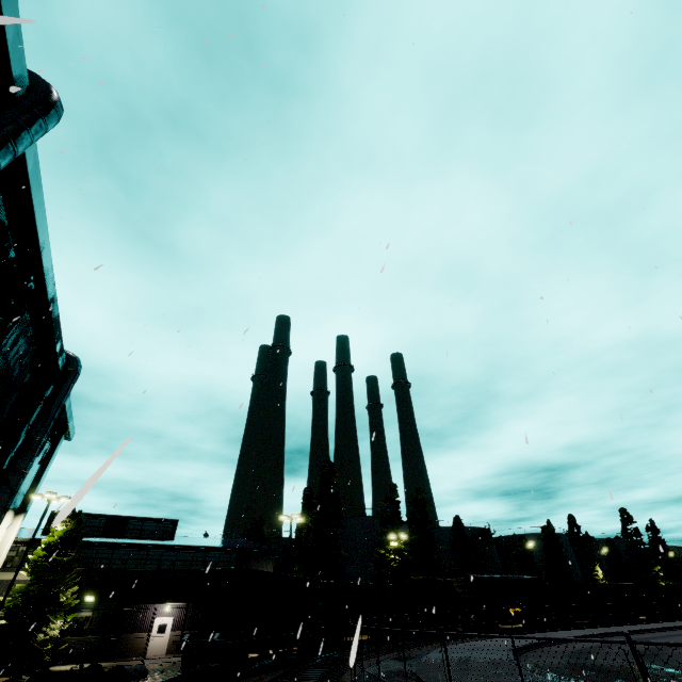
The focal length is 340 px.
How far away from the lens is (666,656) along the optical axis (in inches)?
792

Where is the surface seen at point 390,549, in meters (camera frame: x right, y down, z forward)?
(6.30, 26.50, 43.38)

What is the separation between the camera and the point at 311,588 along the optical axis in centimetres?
2527

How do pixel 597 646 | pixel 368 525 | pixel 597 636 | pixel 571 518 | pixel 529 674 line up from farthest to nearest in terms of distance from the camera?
pixel 571 518 > pixel 368 525 > pixel 597 636 > pixel 597 646 > pixel 529 674

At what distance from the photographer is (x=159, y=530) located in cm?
3416

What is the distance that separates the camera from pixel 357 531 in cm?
4903

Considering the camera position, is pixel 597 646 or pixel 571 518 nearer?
pixel 597 646

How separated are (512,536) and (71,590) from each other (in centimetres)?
7367

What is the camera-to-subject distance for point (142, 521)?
33.9 metres

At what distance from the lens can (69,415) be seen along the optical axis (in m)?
27.2

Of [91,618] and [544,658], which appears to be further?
[91,618]

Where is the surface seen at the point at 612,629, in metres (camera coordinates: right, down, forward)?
(28.98, 30.80, 36.44)

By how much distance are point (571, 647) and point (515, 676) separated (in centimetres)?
1795

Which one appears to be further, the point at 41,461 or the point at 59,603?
the point at 41,461

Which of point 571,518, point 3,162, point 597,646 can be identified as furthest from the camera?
point 571,518

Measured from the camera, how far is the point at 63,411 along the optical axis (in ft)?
85.7

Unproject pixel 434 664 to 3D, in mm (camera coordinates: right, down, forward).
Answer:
(4982, 17279, 18219)

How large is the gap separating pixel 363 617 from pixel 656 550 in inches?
3380

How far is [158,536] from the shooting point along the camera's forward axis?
111 ft

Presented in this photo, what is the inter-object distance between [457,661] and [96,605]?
27.4 metres

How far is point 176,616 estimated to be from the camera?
30391 mm

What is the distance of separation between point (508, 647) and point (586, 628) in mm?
25818

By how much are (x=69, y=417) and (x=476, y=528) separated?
6285 cm
